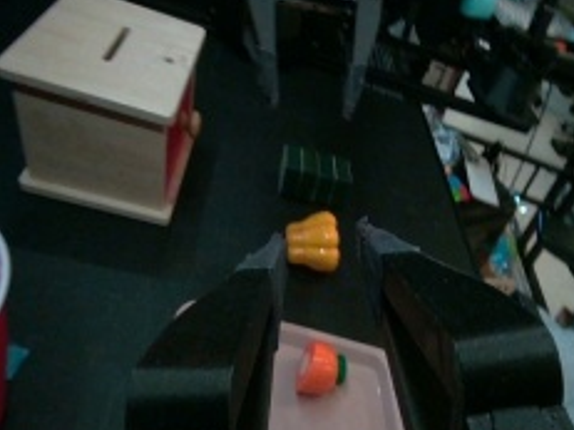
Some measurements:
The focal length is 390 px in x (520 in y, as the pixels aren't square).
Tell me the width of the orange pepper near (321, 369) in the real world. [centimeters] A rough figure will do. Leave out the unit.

4

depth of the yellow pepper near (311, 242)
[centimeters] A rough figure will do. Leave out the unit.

41

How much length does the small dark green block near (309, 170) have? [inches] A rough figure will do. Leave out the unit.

4

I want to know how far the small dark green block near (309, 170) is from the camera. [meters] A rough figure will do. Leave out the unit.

0.47

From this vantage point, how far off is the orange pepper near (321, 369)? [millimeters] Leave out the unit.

327

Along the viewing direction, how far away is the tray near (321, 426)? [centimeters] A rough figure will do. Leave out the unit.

33

